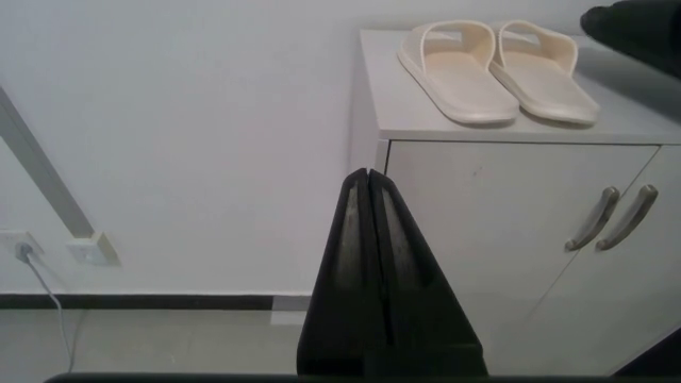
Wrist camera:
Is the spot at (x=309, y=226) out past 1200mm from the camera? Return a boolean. false
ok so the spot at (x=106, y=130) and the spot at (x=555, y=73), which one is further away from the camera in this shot the spot at (x=106, y=130)
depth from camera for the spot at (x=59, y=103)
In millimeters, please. roughly 484mm
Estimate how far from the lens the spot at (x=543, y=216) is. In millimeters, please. roughly 313mm
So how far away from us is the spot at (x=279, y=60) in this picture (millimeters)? roughly 458mm
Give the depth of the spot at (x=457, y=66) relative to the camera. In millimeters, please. roughly 303mm
